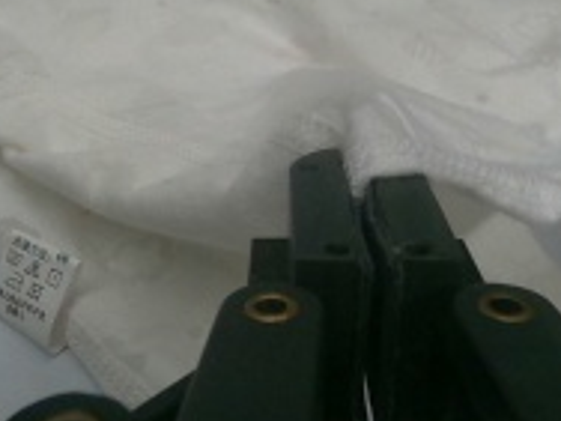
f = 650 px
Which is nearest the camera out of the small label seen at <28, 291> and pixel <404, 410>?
pixel <404, 410>

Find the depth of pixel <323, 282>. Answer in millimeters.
78 mm

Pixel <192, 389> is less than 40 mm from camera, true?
no

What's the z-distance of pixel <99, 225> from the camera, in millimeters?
150 mm

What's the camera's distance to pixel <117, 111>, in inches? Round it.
6 in

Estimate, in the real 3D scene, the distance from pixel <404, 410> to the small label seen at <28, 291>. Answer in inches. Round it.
4 in

